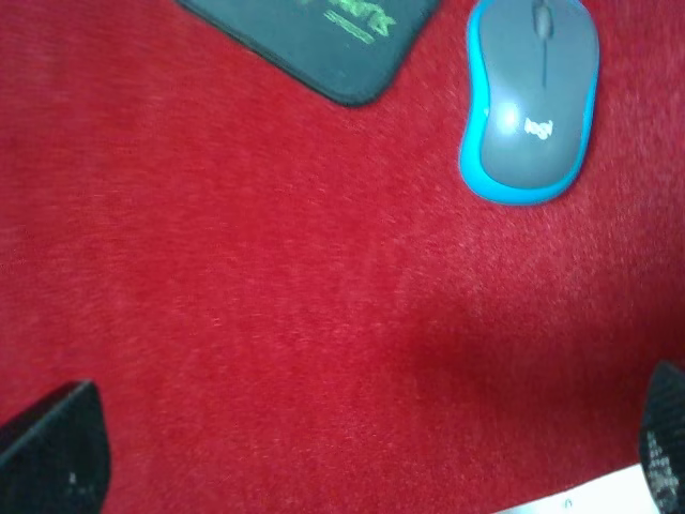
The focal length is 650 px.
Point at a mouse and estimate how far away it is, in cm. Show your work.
Position in the image: (533, 48)
Edges: (471, 97), (593, 105)
Size in the image = √((593 - 471)² + (105 - 97)²) = 122 px
True size ≈ 5.2 cm
Depth = focal length · true size / size in the image = 650 · 5.2 / 122 = 27.7 cm
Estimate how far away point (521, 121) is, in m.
0.270
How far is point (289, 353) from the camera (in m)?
0.313
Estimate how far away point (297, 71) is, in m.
0.298
